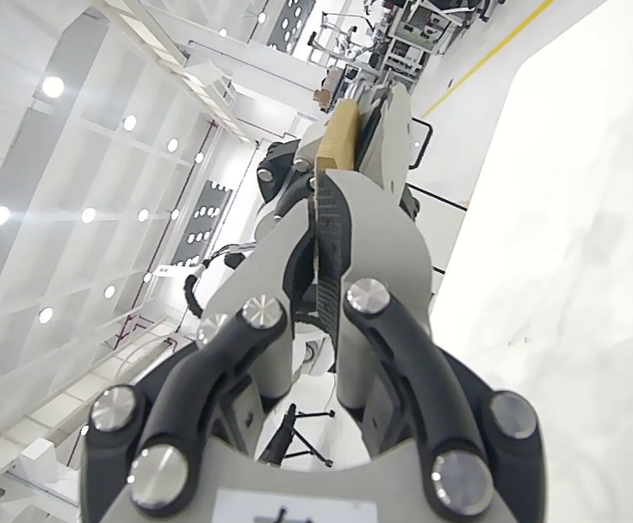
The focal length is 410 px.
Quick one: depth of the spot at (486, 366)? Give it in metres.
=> 0.40
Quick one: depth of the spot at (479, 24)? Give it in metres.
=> 3.82
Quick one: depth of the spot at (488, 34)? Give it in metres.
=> 3.44
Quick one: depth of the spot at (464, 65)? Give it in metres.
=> 3.78
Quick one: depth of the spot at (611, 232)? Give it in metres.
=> 0.29
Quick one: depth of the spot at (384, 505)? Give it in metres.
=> 0.06
